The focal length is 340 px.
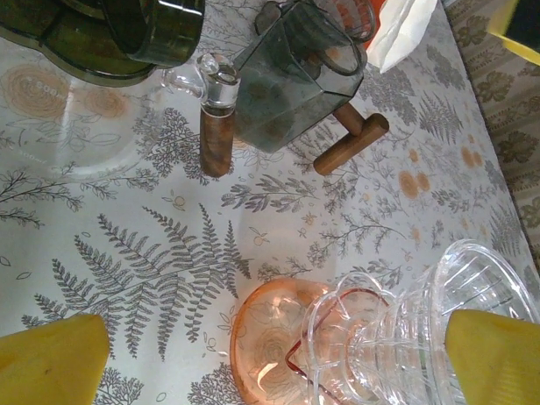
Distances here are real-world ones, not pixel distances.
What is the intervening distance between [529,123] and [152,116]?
2.442 ft

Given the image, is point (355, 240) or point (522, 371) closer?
point (522, 371)

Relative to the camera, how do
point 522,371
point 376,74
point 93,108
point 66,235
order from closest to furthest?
point 522,371, point 66,235, point 93,108, point 376,74

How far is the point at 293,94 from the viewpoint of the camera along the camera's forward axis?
0.250 metres

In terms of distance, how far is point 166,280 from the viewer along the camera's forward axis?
23.5 cm

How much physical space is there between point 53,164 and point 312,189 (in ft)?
0.726

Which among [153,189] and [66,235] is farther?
[153,189]

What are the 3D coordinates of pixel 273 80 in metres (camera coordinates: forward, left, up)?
(0.248, -0.003, 0.089)

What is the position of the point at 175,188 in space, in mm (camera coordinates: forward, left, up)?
(258, 71, 11)

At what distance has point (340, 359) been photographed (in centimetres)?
18.4

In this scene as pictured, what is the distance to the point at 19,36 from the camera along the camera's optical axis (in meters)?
0.117

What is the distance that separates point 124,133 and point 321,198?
0.192 meters

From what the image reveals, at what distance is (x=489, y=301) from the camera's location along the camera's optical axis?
0.173 m

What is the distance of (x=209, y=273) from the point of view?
0.254 metres

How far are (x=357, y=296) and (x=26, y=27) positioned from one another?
0.205 meters

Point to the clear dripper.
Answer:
(408, 343)

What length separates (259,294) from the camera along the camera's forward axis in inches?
10.63

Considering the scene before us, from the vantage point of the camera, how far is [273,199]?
12.21 inches
